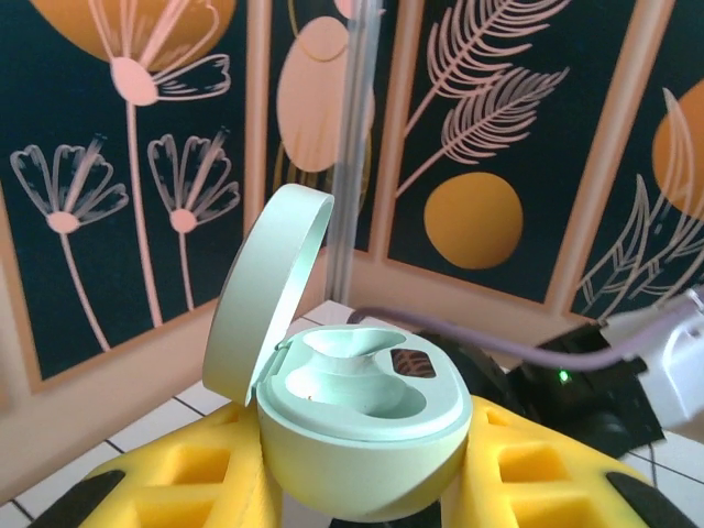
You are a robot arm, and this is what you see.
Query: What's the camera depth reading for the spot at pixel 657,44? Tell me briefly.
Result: 59.1 cm or so.
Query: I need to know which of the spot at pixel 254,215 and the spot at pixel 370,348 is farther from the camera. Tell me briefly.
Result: The farther one is the spot at pixel 254,215.
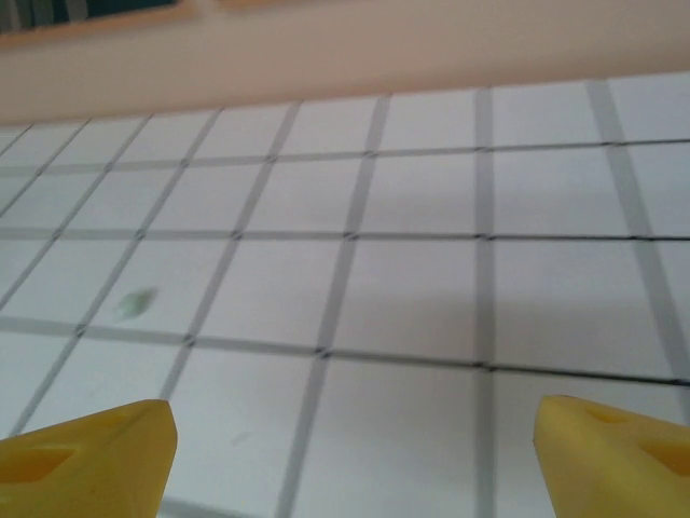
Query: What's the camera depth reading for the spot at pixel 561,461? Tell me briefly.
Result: 8.3 cm or so.
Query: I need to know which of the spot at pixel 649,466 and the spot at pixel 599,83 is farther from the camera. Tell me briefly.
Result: The farther one is the spot at pixel 599,83.
